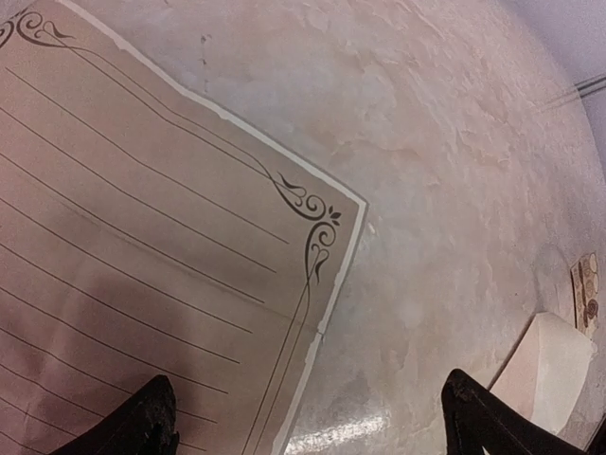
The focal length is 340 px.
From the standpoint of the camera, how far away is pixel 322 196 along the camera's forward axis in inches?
5.54

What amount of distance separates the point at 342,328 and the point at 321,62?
12.8 centimetres

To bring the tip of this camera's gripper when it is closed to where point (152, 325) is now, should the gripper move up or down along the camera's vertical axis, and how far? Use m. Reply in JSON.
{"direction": "up", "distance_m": 0.018}

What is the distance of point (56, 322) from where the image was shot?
0.084 meters

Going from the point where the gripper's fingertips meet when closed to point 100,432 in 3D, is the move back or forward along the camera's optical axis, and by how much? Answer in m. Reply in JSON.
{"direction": "back", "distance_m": 0.036}

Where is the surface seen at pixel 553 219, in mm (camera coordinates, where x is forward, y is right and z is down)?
(275, 254, -9)

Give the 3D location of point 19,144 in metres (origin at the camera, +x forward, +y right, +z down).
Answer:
(0.085, -0.100, -0.029)

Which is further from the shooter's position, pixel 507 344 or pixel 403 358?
pixel 507 344

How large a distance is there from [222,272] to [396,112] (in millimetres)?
129

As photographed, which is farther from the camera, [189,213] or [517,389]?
[517,389]

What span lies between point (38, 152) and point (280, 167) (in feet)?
0.310

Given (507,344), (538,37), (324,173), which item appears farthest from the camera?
(538,37)

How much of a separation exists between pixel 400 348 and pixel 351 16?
0.190 m

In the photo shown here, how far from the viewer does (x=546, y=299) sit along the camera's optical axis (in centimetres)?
24.1

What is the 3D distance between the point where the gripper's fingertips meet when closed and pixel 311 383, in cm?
3.1

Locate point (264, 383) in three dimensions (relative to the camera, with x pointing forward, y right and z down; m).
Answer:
(0.115, -0.015, 0.057)

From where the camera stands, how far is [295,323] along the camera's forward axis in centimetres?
12.5

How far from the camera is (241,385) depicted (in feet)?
0.362

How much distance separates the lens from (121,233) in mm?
100

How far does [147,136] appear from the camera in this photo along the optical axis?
10.9cm

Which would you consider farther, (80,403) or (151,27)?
(151,27)

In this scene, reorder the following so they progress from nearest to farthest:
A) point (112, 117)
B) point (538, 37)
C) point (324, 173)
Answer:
point (112, 117), point (324, 173), point (538, 37)

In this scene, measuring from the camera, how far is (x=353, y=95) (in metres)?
0.162

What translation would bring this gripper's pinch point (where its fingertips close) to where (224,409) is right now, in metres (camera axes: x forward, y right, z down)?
(0.011, -0.030, 0.014)

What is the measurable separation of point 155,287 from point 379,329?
0.096 meters

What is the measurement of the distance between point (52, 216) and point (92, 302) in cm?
3.2

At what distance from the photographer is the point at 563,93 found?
0.446 meters
